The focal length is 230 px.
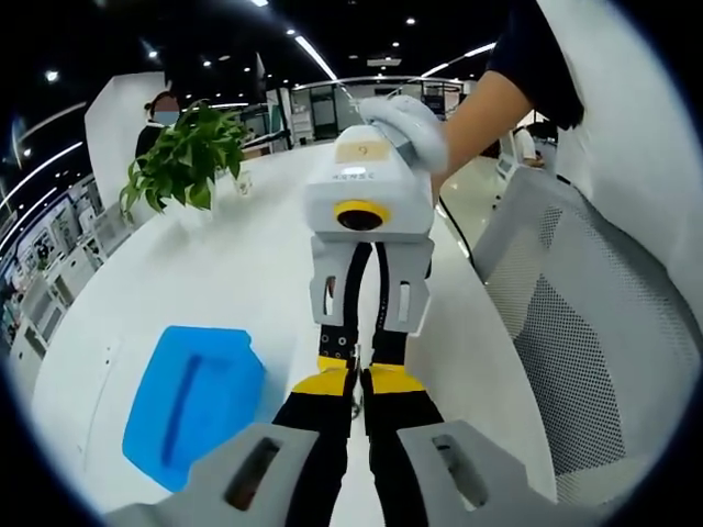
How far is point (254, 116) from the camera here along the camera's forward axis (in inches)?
159.03

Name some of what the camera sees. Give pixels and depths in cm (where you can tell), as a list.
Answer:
- mesh chair (570, 328)
- potted plant (180, 160): 35.2 cm

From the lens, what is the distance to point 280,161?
115.5 cm

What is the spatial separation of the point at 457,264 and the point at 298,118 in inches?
225.17

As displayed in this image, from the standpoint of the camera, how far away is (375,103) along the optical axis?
103mm

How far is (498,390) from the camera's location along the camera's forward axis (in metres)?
0.160

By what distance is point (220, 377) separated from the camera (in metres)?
0.195

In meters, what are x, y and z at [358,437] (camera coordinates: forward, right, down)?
(0.149, 0.002, 0.140)

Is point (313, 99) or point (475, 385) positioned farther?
point (313, 99)

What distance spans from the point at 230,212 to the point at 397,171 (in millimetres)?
633

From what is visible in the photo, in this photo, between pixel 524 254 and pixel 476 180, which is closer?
pixel 524 254

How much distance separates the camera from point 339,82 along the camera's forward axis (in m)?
4.162

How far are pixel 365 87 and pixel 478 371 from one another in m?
5.957

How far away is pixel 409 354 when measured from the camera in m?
0.211

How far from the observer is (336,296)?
0.506 ft

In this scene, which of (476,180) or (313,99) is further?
(313,99)

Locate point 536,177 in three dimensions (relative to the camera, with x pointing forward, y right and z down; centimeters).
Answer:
(21.3, 22.9, -11.1)

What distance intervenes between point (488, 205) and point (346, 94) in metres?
4.141
